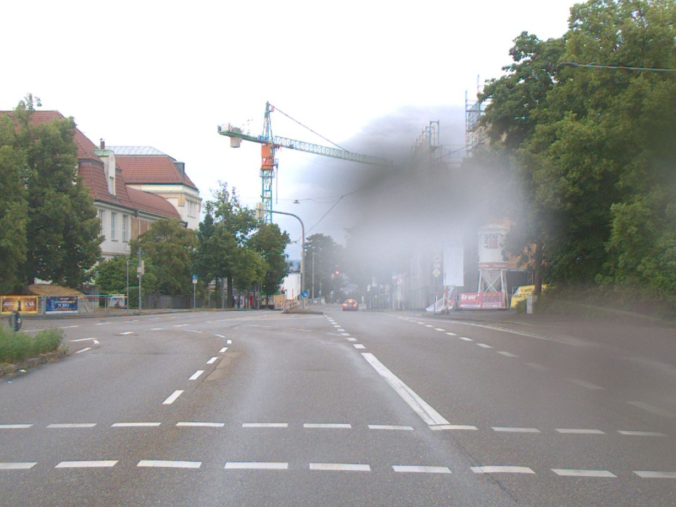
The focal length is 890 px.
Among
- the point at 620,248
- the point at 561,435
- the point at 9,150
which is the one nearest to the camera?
the point at 561,435

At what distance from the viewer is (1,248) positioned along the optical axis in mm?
50414

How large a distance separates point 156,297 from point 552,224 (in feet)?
131

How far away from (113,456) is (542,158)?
117 feet

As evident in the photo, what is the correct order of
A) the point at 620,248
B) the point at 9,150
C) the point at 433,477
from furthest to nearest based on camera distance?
1. the point at 9,150
2. the point at 620,248
3. the point at 433,477

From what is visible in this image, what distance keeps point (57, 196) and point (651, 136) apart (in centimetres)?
3753

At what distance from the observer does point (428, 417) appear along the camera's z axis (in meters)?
10.5

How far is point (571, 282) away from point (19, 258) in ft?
100

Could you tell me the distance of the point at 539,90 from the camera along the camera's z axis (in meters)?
44.1

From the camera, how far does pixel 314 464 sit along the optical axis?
754cm

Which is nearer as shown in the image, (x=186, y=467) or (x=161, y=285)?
(x=186, y=467)

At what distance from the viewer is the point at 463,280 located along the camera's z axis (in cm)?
7202

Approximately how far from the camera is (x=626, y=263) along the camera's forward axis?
3810cm

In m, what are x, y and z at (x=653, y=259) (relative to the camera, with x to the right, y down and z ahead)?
(12.31, 0.23, 34.94)

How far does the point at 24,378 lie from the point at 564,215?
95.8 feet

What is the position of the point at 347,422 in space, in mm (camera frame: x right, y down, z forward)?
(111, 1802, 9909)

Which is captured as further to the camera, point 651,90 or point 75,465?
point 651,90

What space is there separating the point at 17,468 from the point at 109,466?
767mm

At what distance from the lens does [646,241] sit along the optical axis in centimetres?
3542

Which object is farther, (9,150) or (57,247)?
(57,247)

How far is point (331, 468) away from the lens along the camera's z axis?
7.43 metres

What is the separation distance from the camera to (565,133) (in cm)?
3798

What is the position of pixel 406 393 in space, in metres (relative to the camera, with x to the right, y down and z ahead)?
(0.99, 1.91, 12.72)
